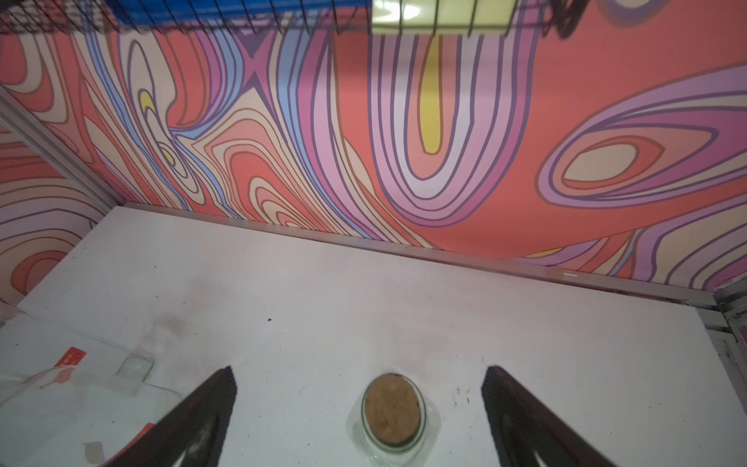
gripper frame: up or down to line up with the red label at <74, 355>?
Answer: down
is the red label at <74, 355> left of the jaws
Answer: Yep.
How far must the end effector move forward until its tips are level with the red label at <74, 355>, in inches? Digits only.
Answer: 5.8
